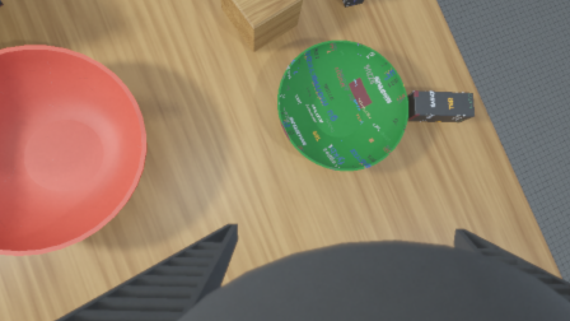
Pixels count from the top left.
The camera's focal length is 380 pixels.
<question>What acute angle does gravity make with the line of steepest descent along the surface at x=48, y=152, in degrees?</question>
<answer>Roughly 90 degrees.</answer>
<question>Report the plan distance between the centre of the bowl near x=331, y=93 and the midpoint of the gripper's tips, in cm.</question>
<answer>Roughly 10.1 cm.</answer>
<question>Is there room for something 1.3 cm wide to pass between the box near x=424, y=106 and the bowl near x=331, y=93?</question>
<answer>No.</answer>
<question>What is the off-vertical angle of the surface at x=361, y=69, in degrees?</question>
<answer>Roughly 53 degrees.</answer>
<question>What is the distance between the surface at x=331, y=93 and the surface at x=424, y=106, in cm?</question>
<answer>Roughly 8.2 cm.</answer>
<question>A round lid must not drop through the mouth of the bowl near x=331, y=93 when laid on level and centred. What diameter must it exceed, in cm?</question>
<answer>Roughly 10.8 cm.</answer>
